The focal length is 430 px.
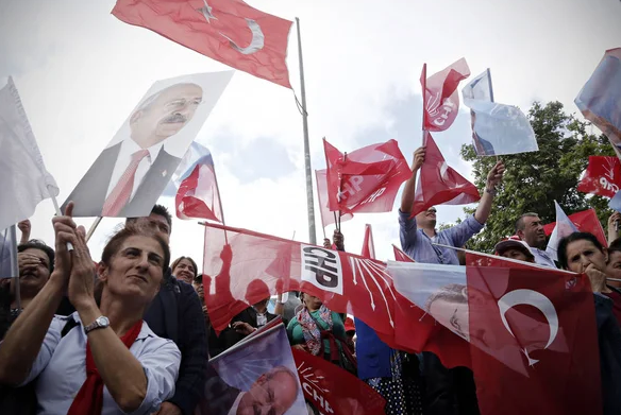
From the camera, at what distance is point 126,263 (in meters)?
1.96

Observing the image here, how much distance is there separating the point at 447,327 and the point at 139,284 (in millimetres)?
1779

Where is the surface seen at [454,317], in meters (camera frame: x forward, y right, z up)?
(2.62, 0.87, -0.67)

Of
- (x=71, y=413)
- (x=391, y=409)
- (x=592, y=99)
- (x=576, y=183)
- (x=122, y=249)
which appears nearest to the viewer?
(x=71, y=413)

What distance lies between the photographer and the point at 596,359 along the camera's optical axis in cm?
216

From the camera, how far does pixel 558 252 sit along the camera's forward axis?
10.7 ft

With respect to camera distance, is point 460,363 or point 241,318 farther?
point 241,318

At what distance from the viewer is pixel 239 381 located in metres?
2.41

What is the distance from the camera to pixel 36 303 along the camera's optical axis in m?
1.58

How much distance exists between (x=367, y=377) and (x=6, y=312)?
7.57 feet

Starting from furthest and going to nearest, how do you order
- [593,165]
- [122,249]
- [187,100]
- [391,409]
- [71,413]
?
[593,165]
[391,409]
[187,100]
[122,249]
[71,413]

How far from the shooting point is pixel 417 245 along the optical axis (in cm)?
381

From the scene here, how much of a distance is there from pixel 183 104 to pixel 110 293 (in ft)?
3.86

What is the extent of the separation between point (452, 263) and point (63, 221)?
121 inches

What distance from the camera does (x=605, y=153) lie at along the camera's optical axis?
11609 millimetres

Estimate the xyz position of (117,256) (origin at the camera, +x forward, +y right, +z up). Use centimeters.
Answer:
(201, -90, -23)

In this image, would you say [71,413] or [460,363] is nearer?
[71,413]

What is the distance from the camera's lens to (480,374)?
231cm

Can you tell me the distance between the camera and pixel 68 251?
67.2 inches

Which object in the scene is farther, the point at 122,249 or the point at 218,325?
the point at 218,325

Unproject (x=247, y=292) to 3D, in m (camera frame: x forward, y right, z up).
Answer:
(3.08, -0.45, -0.61)

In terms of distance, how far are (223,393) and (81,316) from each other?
106 centimetres

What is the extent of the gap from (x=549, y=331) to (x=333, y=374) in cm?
135
